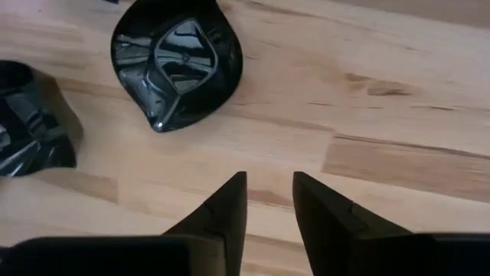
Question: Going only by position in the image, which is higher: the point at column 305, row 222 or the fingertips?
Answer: the fingertips

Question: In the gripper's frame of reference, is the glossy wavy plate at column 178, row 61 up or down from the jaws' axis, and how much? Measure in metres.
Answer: 0.045 up

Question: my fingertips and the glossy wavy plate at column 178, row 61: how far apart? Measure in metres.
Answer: 0.108

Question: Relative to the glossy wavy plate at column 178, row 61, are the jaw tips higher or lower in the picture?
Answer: lower

